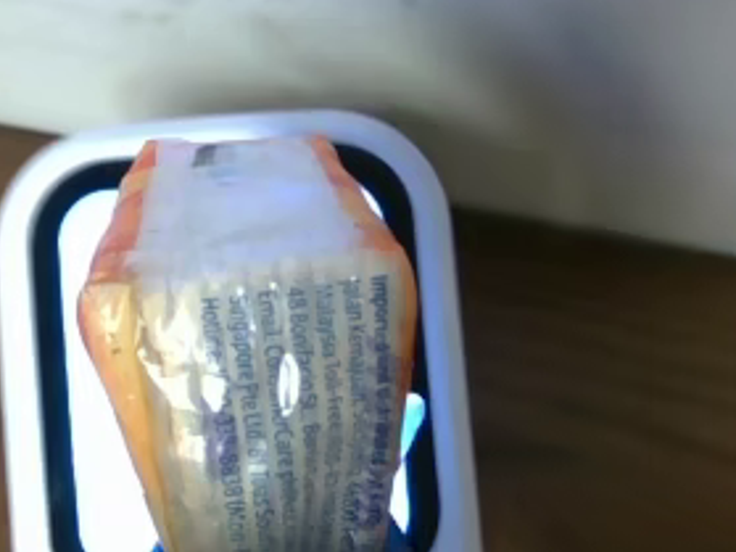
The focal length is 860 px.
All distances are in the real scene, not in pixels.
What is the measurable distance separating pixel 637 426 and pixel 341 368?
19.2cm

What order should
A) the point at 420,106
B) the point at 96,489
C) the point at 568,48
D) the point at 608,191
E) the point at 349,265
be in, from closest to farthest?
the point at 349,265 → the point at 96,489 → the point at 568,48 → the point at 420,106 → the point at 608,191

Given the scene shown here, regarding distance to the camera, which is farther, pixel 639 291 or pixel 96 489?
pixel 639 291

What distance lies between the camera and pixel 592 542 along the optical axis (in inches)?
9.02

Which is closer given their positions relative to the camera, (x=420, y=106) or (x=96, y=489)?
(x=96, y=489)

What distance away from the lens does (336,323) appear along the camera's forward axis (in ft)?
0.220

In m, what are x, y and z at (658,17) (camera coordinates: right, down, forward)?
(0.057, -0.052, 0.180)

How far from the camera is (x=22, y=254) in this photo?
0.153 metres

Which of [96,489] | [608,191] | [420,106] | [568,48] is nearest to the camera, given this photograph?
[96,489]

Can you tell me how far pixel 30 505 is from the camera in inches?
5.94

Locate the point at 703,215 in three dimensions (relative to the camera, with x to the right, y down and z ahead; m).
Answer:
(0.091, -0.017, 0.248)

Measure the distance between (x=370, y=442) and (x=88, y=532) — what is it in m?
0.102

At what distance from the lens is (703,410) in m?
0.246

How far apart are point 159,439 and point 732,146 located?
0.613 feet

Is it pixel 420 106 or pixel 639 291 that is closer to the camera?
pixel 420 106

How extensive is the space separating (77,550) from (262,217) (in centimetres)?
10.2

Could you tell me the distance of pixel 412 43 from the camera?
0.649 feet

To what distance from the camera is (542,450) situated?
237mm

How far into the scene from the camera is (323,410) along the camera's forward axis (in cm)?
6.8

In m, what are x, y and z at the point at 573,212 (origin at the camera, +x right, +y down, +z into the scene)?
(0.058, -0.018, 0.256)

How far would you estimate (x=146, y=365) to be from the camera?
0.215 ft

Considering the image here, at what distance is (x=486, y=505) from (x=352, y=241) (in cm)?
17.4
